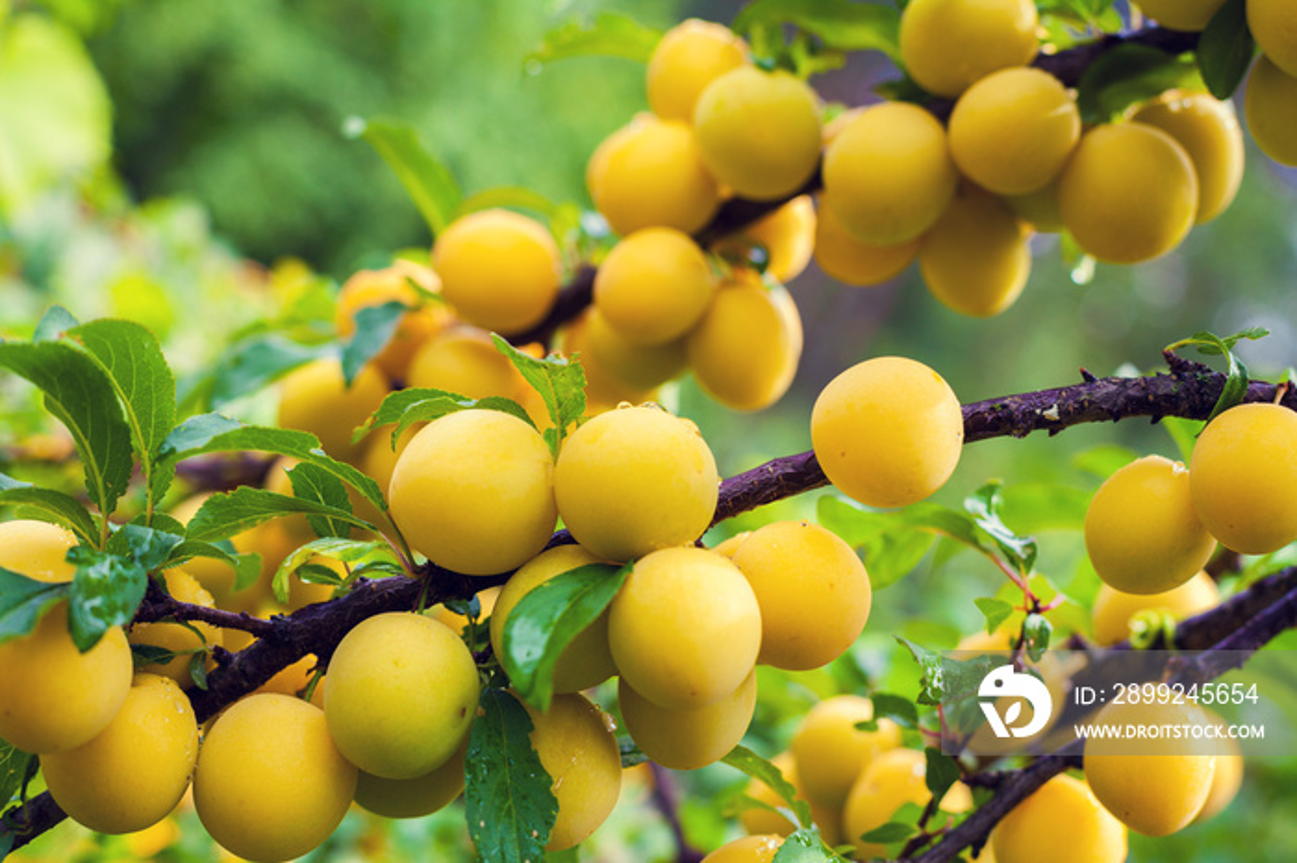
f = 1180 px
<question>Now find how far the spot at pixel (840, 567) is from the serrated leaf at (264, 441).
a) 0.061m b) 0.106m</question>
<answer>b</answer>
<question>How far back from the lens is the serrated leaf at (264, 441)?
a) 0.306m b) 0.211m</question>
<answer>b</answer>
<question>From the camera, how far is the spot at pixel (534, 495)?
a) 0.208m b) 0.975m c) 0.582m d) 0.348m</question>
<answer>a</answer>
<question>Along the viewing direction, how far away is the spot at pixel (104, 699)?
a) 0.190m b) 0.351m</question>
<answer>a</answer>
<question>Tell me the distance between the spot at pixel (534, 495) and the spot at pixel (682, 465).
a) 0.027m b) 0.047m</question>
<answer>a</answer>
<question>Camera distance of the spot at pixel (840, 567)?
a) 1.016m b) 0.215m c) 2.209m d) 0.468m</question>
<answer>b</answer>
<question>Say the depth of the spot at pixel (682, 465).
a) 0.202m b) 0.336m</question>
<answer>a</answer>
